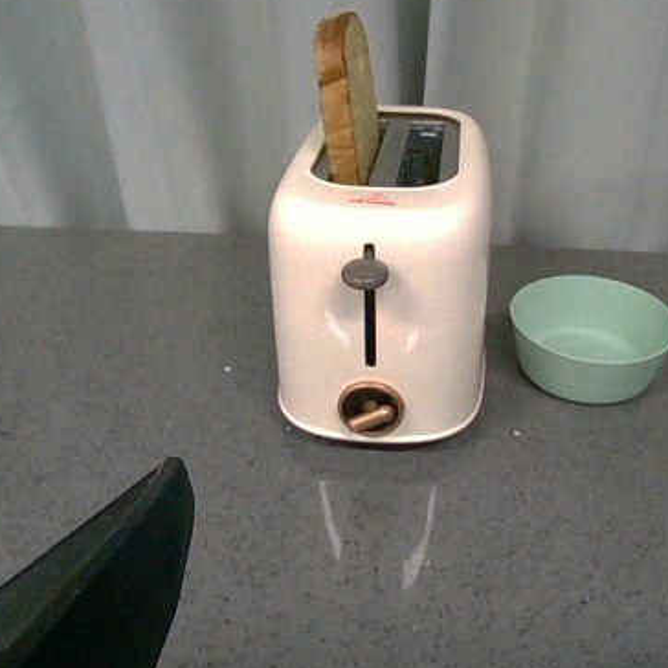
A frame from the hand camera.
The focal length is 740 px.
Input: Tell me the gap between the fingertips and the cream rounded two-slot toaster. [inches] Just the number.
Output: 11
